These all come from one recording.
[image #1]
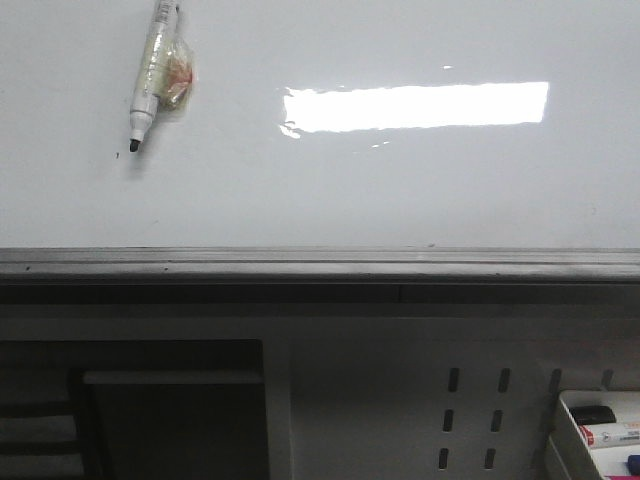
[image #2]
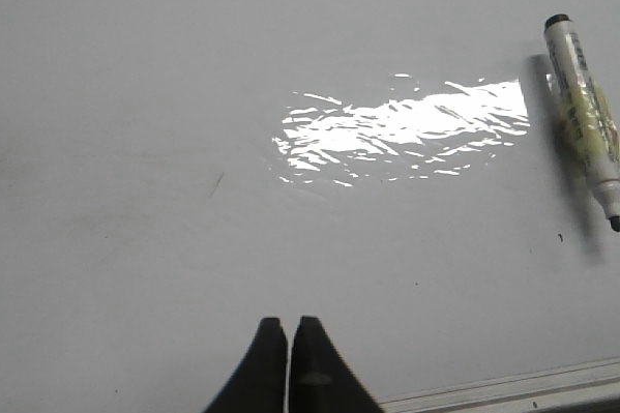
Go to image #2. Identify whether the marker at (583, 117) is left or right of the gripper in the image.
right
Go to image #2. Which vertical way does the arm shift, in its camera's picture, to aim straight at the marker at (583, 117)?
up
